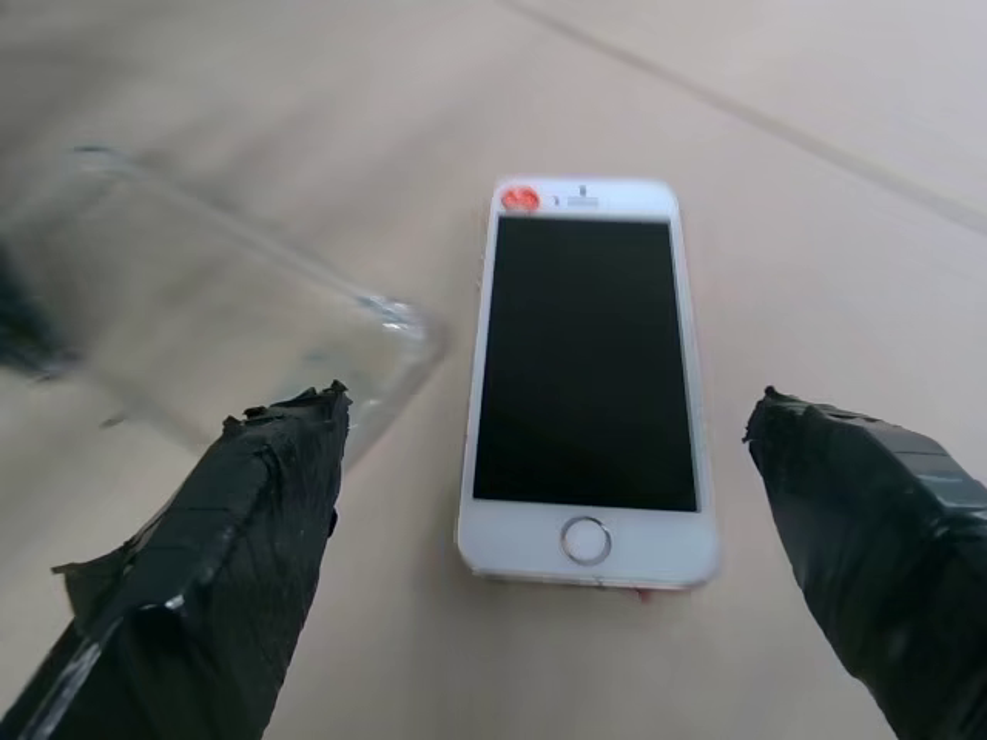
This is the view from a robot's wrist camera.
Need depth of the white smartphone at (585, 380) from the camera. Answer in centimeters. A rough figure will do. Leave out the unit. 15
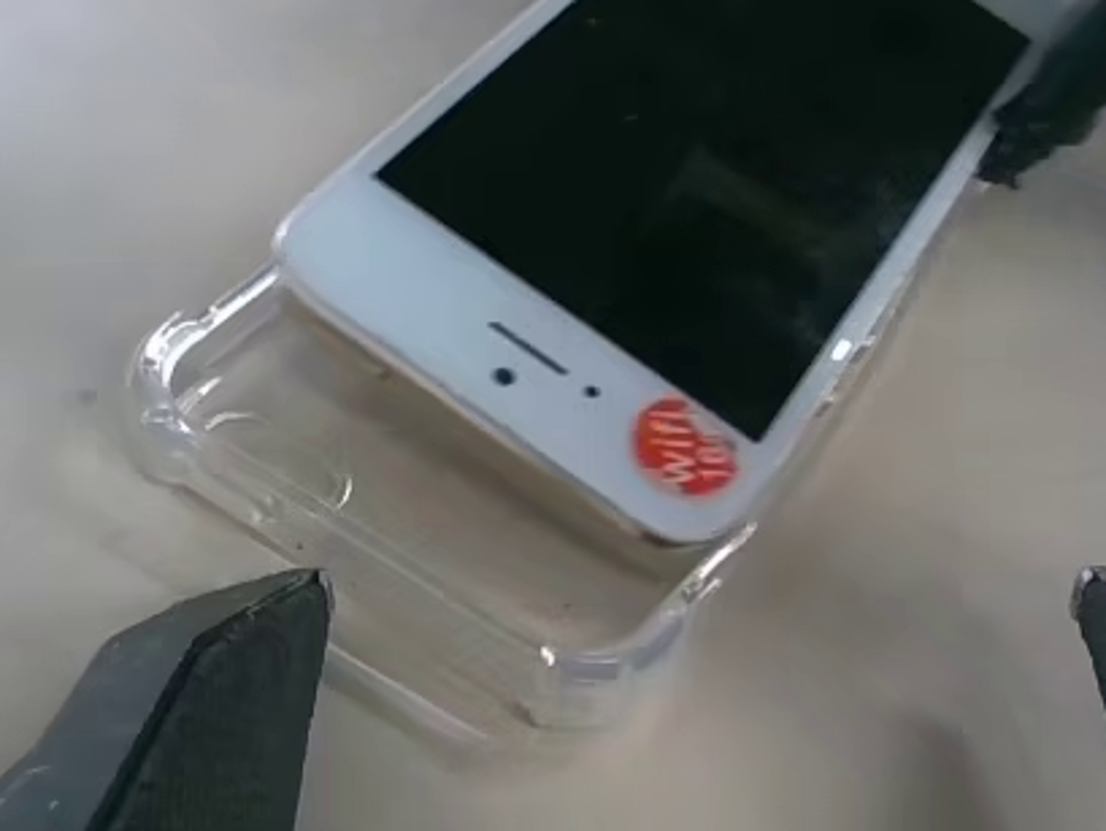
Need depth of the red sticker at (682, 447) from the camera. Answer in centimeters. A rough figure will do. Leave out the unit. 11
